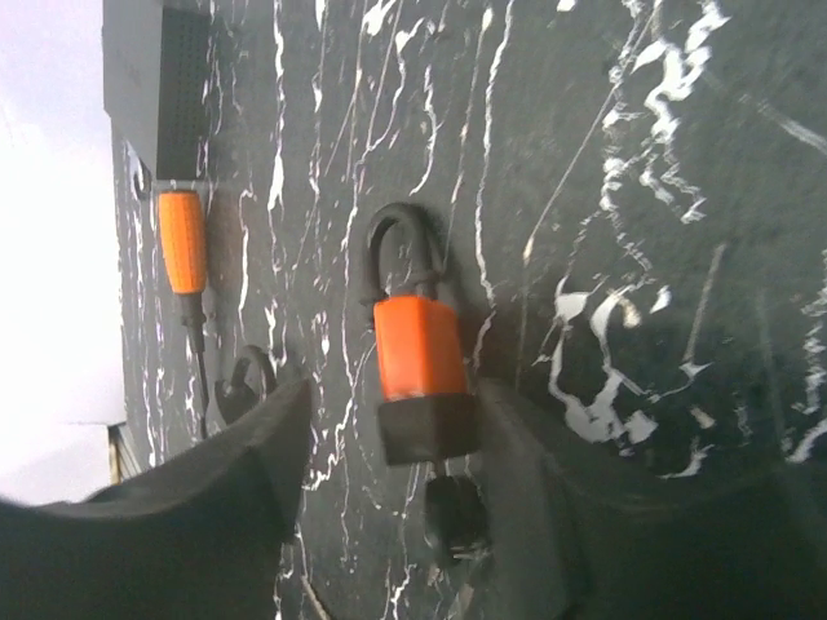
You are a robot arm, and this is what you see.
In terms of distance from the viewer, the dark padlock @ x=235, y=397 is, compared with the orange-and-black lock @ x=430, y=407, farther.
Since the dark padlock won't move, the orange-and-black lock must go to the left in the image to meet it.
